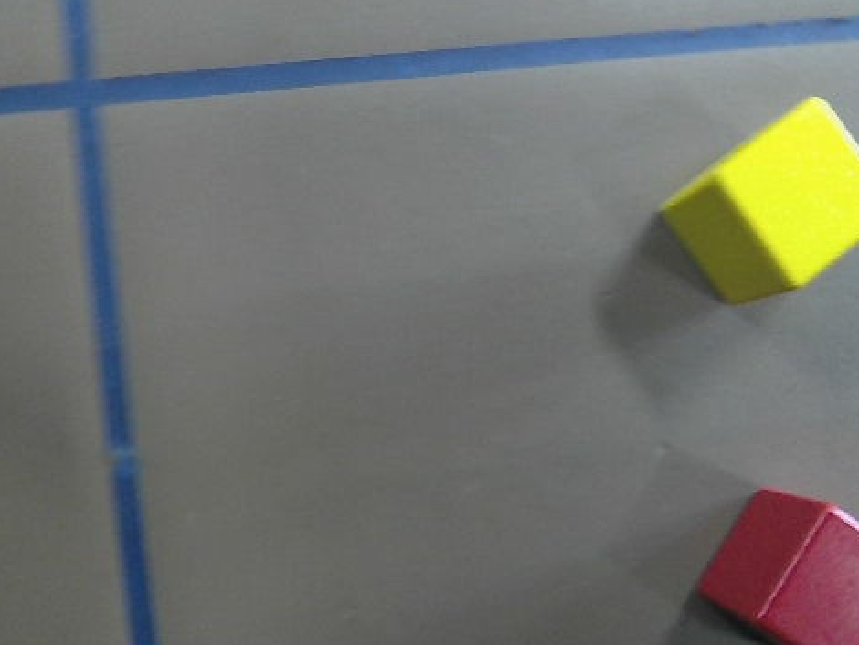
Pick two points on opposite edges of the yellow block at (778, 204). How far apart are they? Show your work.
Real size ≈ 5.0 cm
Opposite edges: (738, 149), (824, 267)
Size in the image = √((824 − 738)² + (267 − 149)²) = 146 px
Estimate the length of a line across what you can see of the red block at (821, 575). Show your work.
Real size ≈ 4.9 cm
Opposite edges: (781, 641), (854, 521)
Size in the image = √((854 − 781)² + (641 − 521)²) = 140 px
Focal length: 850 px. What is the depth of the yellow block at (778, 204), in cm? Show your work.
Depth = focal length × real size ÷ size in the image = 850 × 5.0 ÷ 146 = 29.1 cm
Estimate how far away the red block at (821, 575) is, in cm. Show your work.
Depth = focal length × real size ÷ size in the image = 850 × 4.9 ÷ 140 = 29.8 cm
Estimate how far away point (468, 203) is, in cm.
33.1
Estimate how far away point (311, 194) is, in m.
0.325
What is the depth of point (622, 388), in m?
0.336
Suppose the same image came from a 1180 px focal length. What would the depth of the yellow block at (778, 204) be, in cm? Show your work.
Depth = focal length × real size ÷ size in the image = 1180 × 5.0 ÷ 146 = 40.4 cm
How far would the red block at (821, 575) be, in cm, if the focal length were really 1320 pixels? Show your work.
Depth = focal length × real size ÷ size in the image = 1320 × 4.9 ÷ 140 = 46.2 cm
